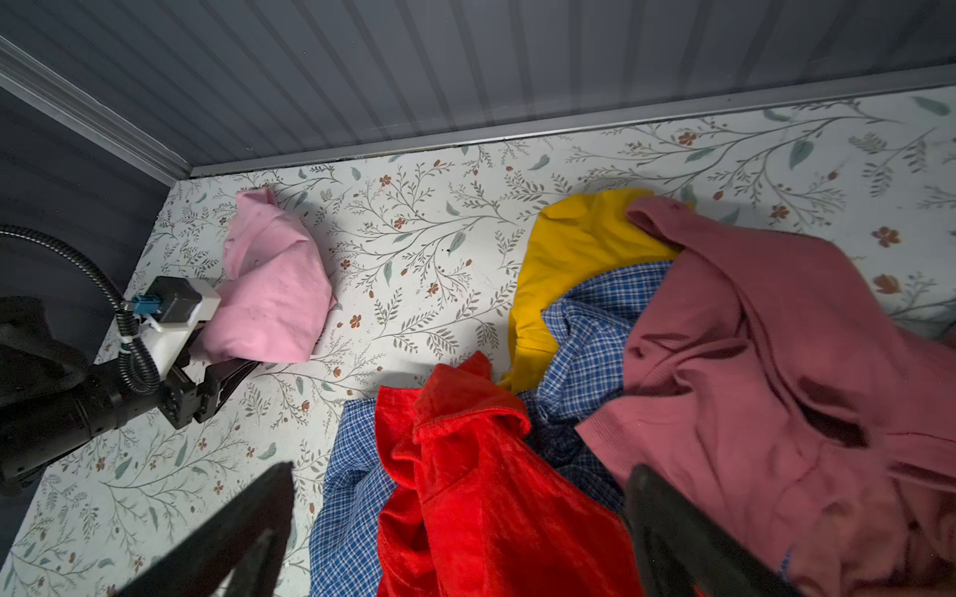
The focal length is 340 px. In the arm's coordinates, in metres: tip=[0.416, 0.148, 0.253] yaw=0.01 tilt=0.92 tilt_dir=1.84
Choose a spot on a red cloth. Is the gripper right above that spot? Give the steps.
Red cloth: at (486, 527)
Going straight down, the gripper lands at: (522, 462)
Gap right in the picture ≈ -0.020 m
Gap up in the picture ≈ -0.030 m
Picture right, in the arm's axes = (cos(yaw), sin(yaw)) = (cos(0.01), sin(0.01)) = (1.000, 0.010)
Picture up, in the arm's axes = (-sin(yaw), cos(yaw)) = (-0.010, 1.000)
Move = gap right * picture right + gap up * picture up = -0.020 * (1.000, 0.010) + (-0.030) * (-0.010, 1.000) = (-0.020, -0.030) m
Goal = tip + move = (0.416, 0.148) + (-0.020, -0.030) = (0.396, 0.118) m
Length of the move = sqrt((-0.020)^2 + (-0.030)^2) = 0.036 m
Lined up (within 0.02 m)? 0.036 >= 0.02, so no
